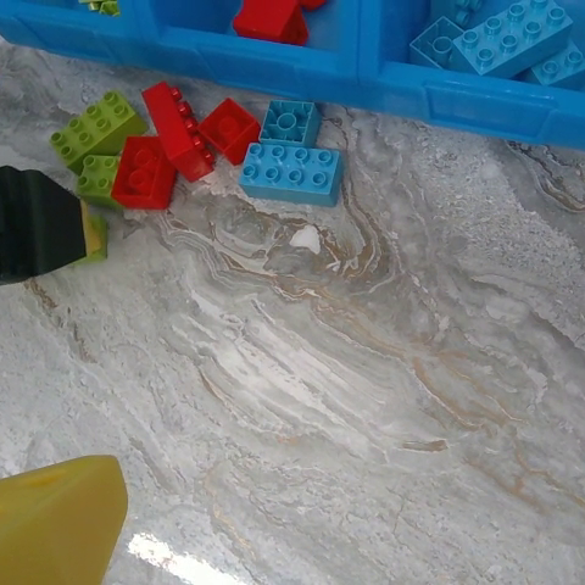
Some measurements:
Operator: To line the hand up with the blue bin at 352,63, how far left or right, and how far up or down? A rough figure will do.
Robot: Left: 0 inches, up: 3 inches
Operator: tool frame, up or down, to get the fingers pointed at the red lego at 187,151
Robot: Up
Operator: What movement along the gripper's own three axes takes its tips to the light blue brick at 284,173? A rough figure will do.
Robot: Left: 2 inches, up: 0 inches, forward: 10 inches
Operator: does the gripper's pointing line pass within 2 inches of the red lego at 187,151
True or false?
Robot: False
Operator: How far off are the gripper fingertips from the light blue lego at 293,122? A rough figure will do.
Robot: 11 inches
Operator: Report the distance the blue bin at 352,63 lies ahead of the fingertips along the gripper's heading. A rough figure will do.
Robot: 9 inches
